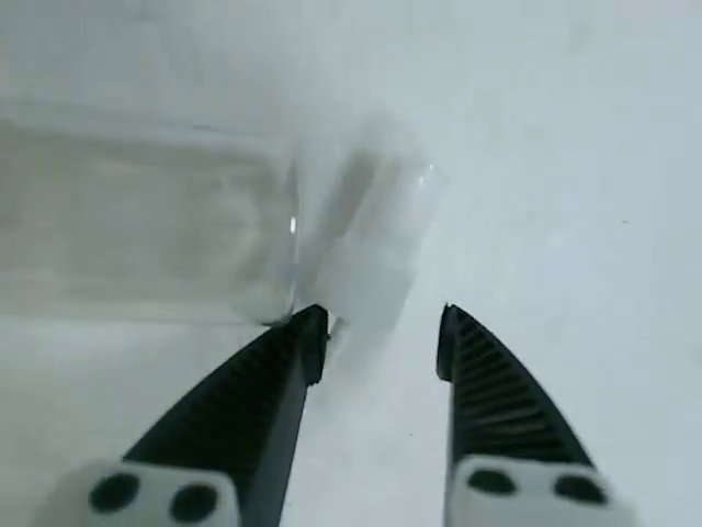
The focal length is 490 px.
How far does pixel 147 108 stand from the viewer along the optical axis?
0.434ft

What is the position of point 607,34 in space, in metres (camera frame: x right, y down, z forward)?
(0.077, -0.072, 0.155)

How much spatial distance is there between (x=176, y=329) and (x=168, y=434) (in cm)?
6.0

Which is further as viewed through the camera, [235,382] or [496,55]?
[496,55]

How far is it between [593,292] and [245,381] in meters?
0.125

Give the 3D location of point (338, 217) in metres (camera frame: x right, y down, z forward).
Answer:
(-0.007, -0.014, 0.149)

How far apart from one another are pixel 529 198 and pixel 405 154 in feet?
0.144

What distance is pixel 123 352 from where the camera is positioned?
0.139 meters

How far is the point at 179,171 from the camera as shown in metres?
0.135

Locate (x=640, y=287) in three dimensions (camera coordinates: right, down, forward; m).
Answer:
(0.098, 0.008, 0.174)

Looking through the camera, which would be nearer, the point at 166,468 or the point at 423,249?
the point at 166,468

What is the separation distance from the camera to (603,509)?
0.072 metres

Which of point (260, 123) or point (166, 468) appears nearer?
point (166, 468)

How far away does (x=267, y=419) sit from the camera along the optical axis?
95 mm

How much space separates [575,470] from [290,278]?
0.094m

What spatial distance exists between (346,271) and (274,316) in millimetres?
26

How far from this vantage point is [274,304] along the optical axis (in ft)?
0.488

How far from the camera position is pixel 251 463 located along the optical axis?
0.085 meters

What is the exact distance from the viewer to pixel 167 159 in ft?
0.440

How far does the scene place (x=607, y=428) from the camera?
0.179 meters
